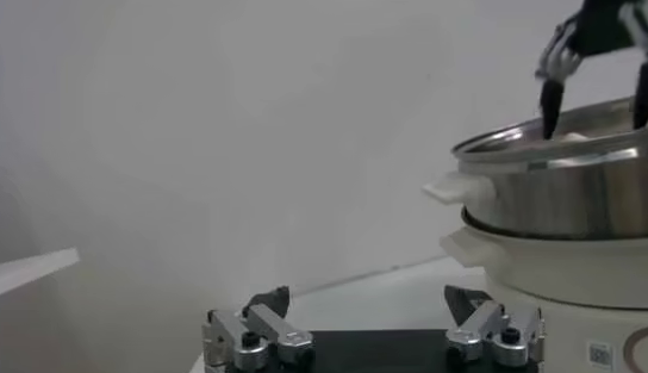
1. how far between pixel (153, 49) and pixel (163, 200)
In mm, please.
253 millimetres
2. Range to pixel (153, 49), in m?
0.667 metres
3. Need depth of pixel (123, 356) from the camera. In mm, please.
747 millimetres
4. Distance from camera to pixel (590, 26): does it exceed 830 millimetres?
No
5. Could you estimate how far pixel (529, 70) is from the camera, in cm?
66.3 centimetres
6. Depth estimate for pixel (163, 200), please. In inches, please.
27.7 inches
